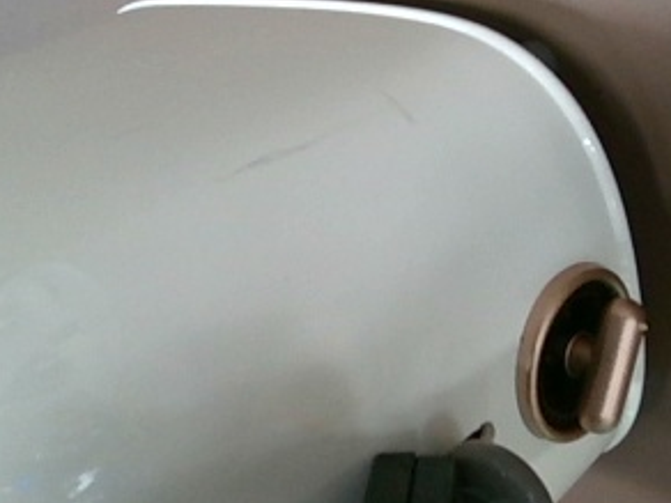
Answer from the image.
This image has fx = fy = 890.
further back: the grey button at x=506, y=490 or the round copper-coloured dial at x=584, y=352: the round copper-coloured dial
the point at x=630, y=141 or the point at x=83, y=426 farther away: the point at x=630, y=141
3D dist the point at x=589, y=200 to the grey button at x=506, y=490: 6.9 centimeters
